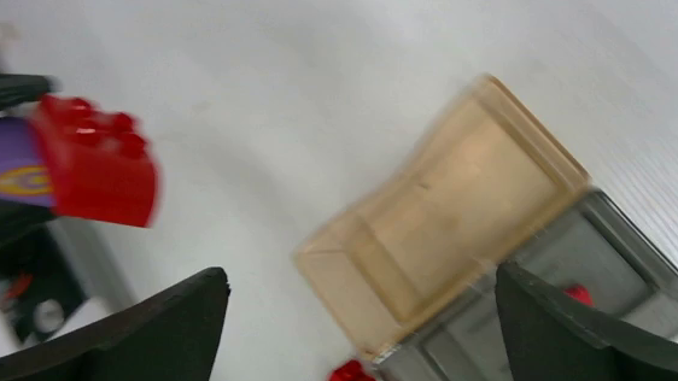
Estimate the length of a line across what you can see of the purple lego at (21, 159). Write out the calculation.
Real size ≈ 3.2 cm
Opposite edges: (21, 118), (21, 201)
Size in the image = 201 - 118 = 83 px
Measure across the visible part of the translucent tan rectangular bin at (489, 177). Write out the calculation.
Real size ≈ 19.6 cm
Opposite edges: (336, 318), (541, 126)
Size in the image = sqrt((541 - 336)^2 + (318 - 126)^2) = 281 px
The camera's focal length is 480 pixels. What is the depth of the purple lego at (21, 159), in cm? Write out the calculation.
Distance from the camera = focal length * real size / size in the image = 480 * 3.2 / 83 = 18.5 cm
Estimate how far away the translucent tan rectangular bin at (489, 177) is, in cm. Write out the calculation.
Distance from the camera = focal length * real size / size in the image = 480 * 19.6 / 281 = 33.5 cm
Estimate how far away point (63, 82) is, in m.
0.462
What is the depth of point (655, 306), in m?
0.283
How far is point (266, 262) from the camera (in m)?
0.377
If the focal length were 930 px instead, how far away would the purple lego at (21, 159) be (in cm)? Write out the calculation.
Distance from the camera = focal length * real size / size in the image = 930 * 3.2 / 83 = 35.9 cm
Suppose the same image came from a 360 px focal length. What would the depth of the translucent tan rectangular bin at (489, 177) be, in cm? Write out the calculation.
Distance from the camera = focal length * real size / size in the image = 360 * 19.6 / 281 = 25.1 cm
